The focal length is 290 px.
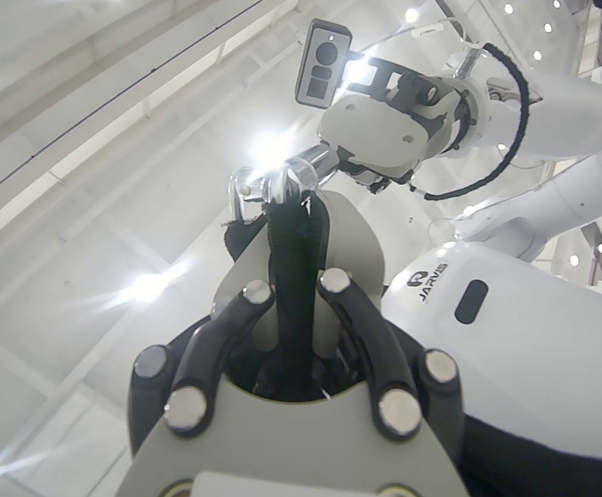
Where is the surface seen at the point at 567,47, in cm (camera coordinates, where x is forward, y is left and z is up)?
(527.4, -558.4, 412.0)

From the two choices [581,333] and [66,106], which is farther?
[66,106]

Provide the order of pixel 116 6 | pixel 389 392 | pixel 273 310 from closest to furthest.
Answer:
pixel 389 392
pixel 273 310
pixel 116 6

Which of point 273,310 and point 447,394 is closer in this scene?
point 447,394

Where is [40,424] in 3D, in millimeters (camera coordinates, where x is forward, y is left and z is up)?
(2956, 2842, -1967)

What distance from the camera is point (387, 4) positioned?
412.1 centimetres

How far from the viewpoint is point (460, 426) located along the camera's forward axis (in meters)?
0.067

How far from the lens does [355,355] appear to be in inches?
3.36

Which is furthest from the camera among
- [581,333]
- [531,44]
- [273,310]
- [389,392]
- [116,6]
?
[531,44]

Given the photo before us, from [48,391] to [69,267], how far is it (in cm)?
137.8

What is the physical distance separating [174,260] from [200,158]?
124.3 cm

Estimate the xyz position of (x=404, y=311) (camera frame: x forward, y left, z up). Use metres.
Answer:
(0.427, -0.150, -0.087)

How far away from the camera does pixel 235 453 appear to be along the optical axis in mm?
57

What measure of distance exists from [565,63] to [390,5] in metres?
4.137

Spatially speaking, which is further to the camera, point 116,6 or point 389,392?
point 116,6

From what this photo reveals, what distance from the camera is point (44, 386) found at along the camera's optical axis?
294.9cm

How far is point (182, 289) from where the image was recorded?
3.254m

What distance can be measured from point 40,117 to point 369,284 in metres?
4.003

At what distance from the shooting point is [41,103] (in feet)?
8.539

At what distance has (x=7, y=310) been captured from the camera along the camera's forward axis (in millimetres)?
2813

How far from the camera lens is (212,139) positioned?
3.310 meters

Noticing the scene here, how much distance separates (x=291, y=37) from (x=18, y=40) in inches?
125.43

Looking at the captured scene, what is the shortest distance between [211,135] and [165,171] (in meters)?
0.701
